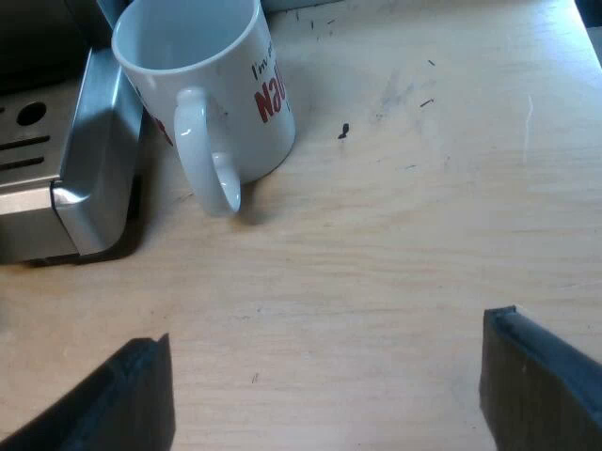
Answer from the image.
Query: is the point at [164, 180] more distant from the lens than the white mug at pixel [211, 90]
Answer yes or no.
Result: yes
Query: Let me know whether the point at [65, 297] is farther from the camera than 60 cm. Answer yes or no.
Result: no
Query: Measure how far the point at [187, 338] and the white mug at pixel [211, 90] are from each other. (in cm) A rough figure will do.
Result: around 13 cm
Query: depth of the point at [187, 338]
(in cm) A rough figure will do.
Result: around 31 cm
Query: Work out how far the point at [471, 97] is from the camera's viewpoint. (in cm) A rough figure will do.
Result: around 36 cm
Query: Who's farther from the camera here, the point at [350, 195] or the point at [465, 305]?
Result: the point at [350, 195]
